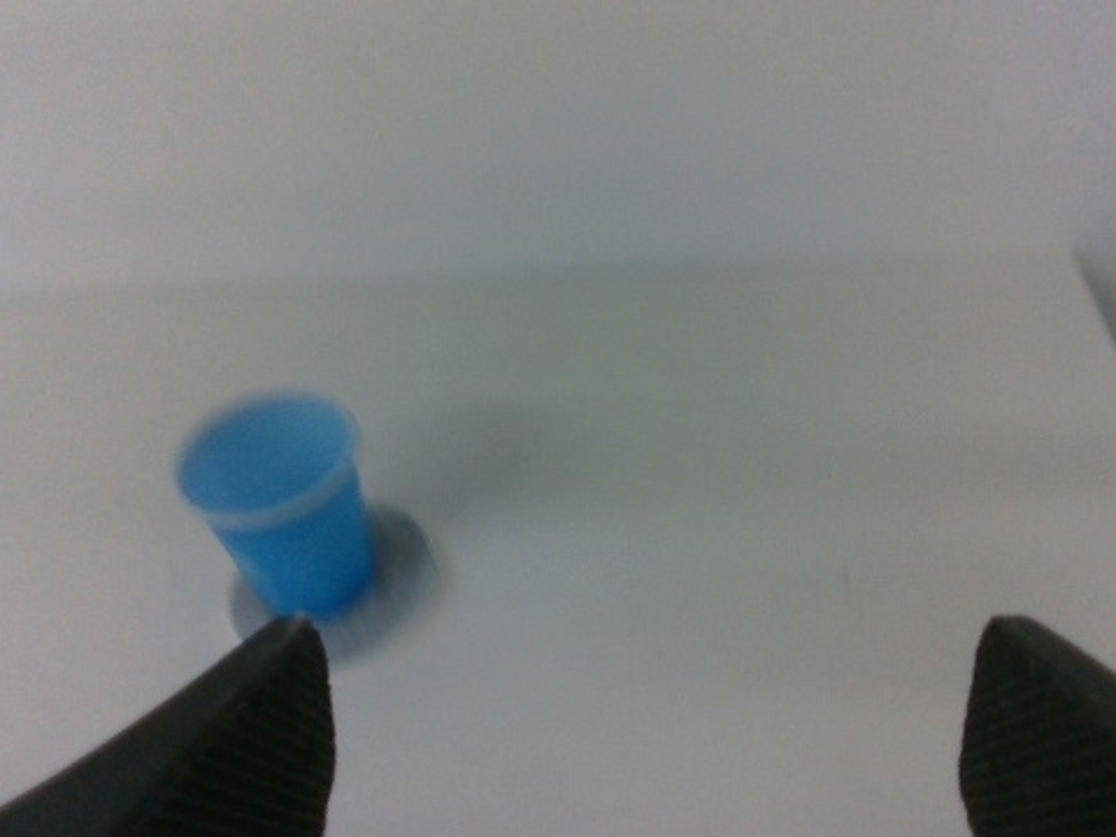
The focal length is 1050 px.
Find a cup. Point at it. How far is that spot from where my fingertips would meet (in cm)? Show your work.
Where the fingertips would meet: pixel (642, 707), depth ≈ 11.9 cm
Cup: pixel (263, 473), depth ≈ 42.2 cm
Forward = object depth - fingertip depth = 42.2 - 11.9 = 30.3 cm
Right of the fingertips ≈ -13.3 cm
Down from the fingertips ≈ -1.2 cm
Straight-line distance = sqrt(forward^2 + right^2 + down^2) = sqrt(30.3^2 + (-13.3)^2 + (-1.2)^2) = 33.1 cm
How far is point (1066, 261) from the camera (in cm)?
59.5
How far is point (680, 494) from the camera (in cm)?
48.9
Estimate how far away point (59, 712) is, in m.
0.429
